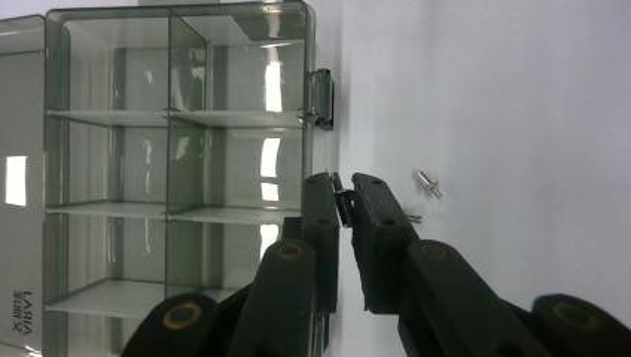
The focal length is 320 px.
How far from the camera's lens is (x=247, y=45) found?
0.182 metres

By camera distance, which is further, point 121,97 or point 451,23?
point 121,97

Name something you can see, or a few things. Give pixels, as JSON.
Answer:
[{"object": "small silver pin", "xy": [340, 200]}]

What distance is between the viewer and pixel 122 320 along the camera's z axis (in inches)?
7.53

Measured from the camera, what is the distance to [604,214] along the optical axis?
16.2 centimetres

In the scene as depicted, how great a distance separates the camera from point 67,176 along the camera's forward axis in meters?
0.175

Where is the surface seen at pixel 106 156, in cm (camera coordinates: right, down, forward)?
(-12.7, -1.3, 19.5)

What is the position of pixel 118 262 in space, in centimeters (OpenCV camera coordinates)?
(-12.1, 5.1, 19.6)

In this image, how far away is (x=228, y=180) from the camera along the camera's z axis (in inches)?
7.36

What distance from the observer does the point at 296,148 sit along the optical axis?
181 mm

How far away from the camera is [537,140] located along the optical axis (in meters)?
0.165

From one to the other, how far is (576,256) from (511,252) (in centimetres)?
3.2

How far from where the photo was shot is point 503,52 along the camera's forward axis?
0.545 ft

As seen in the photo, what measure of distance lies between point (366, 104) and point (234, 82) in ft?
0.250

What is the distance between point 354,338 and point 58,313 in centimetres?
15.5

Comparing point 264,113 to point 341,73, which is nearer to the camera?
point 264,113

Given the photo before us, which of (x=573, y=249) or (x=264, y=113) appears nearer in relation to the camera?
(x=264, y=113)

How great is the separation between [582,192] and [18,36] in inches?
13.24
